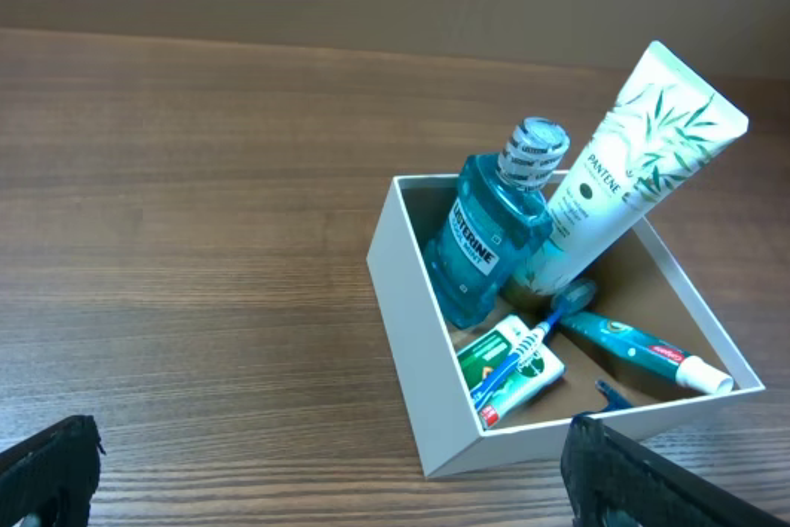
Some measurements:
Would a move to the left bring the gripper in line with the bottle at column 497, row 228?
no
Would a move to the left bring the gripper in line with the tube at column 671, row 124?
no
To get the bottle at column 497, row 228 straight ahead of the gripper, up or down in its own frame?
down
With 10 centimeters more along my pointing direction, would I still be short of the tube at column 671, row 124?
yes
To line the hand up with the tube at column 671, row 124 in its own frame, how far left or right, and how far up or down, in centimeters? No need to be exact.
right 19, up 3
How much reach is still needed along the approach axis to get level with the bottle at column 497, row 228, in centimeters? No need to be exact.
22
